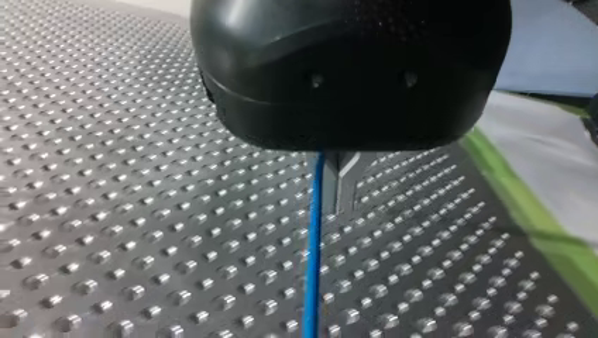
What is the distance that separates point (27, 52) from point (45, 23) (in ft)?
0.35

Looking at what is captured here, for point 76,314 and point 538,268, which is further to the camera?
point 538,268

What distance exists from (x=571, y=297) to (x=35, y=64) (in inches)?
17.82

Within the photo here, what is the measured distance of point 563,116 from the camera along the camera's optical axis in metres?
0.70

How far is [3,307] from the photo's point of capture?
0.557ft

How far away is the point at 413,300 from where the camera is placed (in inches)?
8.95

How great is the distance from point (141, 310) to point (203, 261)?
0.04 meters

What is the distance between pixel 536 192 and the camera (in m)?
0.39

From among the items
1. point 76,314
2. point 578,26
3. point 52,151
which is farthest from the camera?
point 578,26

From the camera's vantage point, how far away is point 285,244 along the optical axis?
248mm

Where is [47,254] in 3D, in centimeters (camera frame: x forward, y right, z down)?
(19.9, -11.9, 3.3)

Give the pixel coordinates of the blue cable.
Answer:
(310, 247)

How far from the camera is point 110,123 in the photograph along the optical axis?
32.0cm

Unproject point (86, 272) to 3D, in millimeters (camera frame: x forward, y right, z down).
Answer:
(195, -98, 41)

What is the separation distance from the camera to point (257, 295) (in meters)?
0.21

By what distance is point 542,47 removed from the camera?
87.2 cm

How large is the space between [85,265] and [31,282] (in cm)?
2.2

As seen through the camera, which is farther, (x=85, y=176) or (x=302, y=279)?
(x=85, y=176)
